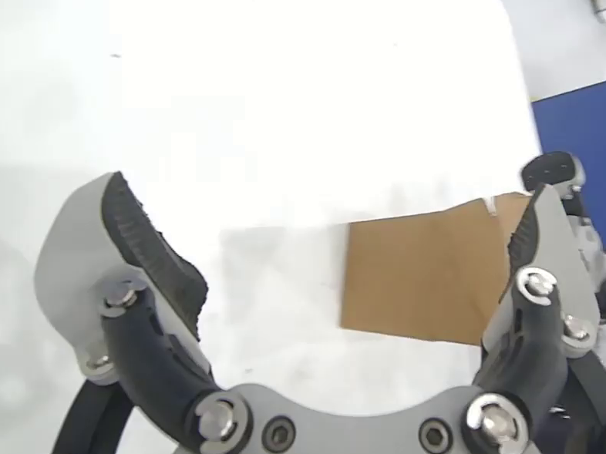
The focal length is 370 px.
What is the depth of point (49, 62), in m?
0.17
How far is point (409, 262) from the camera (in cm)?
25.1
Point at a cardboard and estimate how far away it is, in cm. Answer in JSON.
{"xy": [432, 275], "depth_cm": 23.8}
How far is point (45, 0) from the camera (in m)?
0.17
